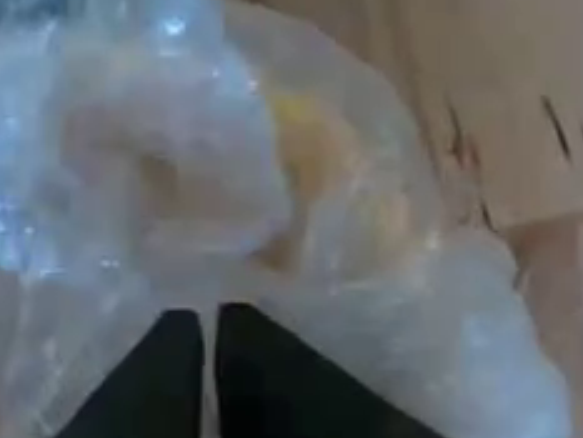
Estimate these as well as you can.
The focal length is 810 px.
Input: Tell me if the spot at pixel (148, 384) is farther away than the spot at pixel (461, 106).
Output: no
Input: What's the range from the camera to the spot at pixel (499, 173) in millimeters?
Output: 202 mm
Input: Quick one: the spot at pixel (516, 58) or the spot at pixel (186, 411), which is farther out from the camera?
Output: the spot at pixel (516, 58)
